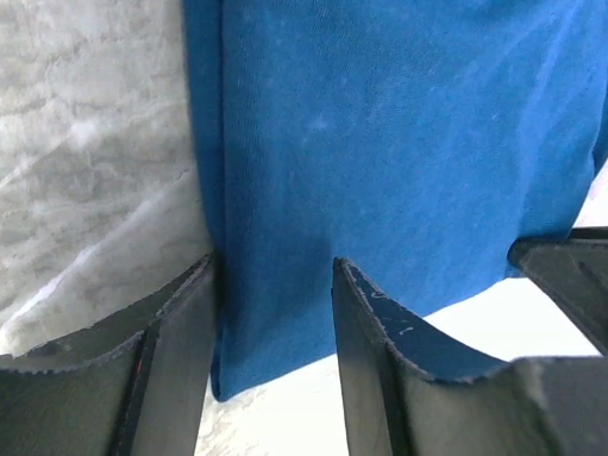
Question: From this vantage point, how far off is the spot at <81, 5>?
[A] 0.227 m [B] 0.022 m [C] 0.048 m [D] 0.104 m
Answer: D

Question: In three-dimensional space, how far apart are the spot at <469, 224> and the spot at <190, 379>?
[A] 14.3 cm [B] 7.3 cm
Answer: A

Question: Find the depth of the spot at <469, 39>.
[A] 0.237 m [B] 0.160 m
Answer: B

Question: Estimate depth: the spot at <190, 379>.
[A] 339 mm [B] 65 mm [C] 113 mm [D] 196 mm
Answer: C

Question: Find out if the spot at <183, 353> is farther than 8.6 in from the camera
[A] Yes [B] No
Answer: B

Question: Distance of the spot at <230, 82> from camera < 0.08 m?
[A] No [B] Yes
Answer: A

